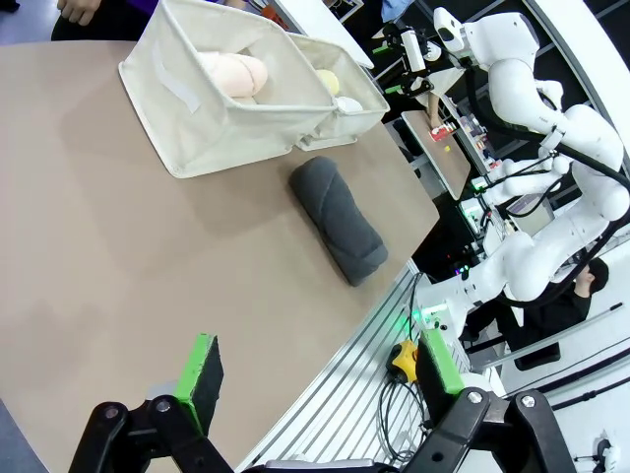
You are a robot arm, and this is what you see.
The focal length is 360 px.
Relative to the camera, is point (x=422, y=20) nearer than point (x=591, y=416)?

No.

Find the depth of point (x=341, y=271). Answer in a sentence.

Point (x=341, y=271) has a depth from the camera of 598 millimetres.

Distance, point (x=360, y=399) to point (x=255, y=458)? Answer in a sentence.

The segment joining point (x=360, y=399) and point (x=255, y=458) has a length of 292 millimetres.

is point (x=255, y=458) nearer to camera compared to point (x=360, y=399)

Yes.

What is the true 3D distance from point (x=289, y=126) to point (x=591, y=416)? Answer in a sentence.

The direct distance between point (x=289, y=126) and point (x=591, y=416) works out to 2144 millimetres.

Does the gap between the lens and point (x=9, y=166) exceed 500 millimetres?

No.

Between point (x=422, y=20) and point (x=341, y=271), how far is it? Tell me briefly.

Straight-line distance, point (x=341, y=271) to point (x=422, y=20): 5064 millimetres.

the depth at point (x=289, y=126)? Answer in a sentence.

Point (x=289, y=126) has a depth from the camera of 531 millimetres.

